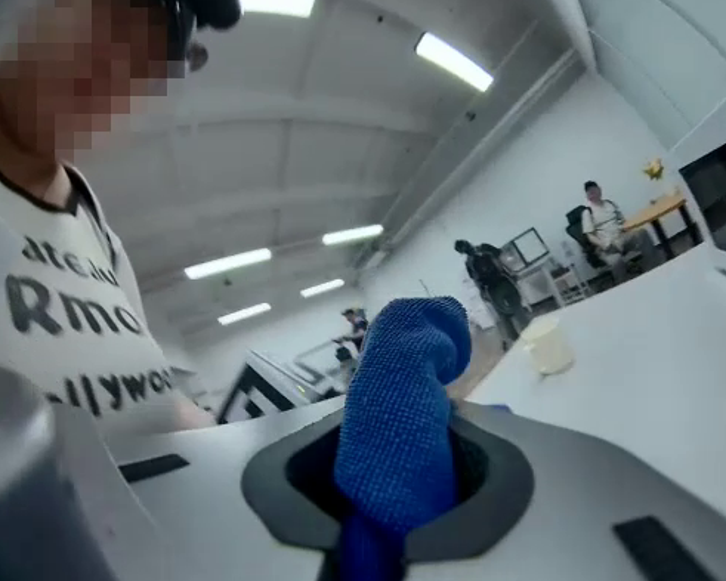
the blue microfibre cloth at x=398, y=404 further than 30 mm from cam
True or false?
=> true
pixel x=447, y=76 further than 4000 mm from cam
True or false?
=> false
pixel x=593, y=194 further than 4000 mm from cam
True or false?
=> false
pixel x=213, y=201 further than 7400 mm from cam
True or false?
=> false
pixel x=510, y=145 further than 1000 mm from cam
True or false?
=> true
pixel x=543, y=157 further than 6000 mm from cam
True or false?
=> false
